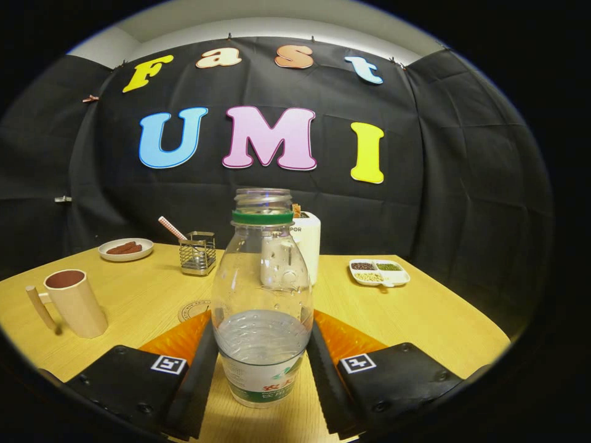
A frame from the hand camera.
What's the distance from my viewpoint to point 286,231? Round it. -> Depth: 10 cm.
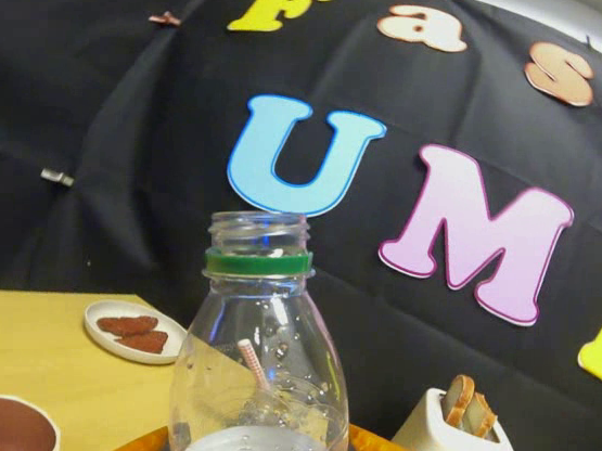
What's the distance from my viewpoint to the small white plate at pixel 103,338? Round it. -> Depth: 45 cm.
